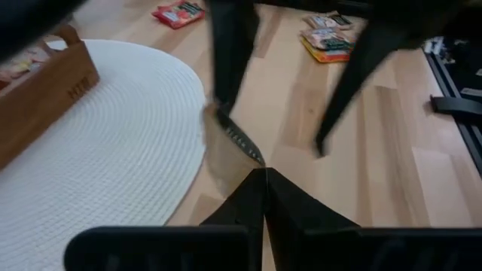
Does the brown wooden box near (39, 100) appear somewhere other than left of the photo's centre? no
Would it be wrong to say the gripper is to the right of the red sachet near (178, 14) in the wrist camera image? no
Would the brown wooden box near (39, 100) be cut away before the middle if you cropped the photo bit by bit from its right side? no
